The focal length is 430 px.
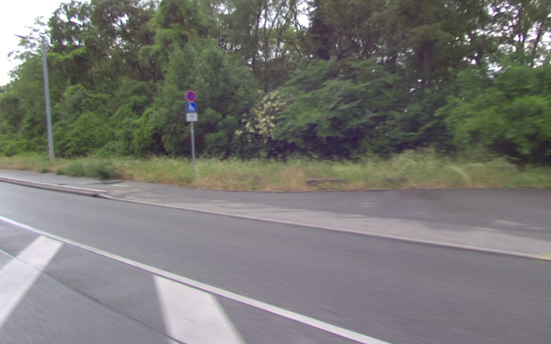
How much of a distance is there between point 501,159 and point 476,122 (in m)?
2.12

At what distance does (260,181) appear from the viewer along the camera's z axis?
14.9 metres

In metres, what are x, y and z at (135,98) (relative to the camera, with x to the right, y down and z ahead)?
(-10.63, -5.47, 33.07)

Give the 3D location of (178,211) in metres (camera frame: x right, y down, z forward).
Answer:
(-2.39, 0.96, 10.92)

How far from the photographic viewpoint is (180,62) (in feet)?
75.4

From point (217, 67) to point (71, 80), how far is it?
95.5ft

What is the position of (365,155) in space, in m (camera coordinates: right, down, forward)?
(3.96, -0.72, 18.57)

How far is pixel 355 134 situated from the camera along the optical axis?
18885 millimetres

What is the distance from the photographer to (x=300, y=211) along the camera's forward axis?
981 cm

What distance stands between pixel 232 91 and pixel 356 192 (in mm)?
10917

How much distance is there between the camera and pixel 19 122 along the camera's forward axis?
62154 mm

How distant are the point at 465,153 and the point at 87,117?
2903 cm

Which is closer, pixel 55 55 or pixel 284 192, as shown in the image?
pixel 284 192

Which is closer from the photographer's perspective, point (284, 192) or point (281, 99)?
point (284, 192)

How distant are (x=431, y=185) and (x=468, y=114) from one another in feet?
11.6

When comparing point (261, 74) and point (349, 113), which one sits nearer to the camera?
point (349, 113)

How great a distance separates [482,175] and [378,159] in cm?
519

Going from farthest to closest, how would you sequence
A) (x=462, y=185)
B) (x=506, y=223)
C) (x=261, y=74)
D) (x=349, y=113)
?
(x=261, y=74)
(x=349, y=113)
(x=462, y=185)
(x=506, y=223)

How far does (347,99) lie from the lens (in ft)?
66.0

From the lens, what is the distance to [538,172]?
1367cm

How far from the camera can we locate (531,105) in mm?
13673

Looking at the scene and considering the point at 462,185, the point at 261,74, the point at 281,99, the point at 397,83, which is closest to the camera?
the point at 462,185

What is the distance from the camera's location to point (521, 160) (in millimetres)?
14777
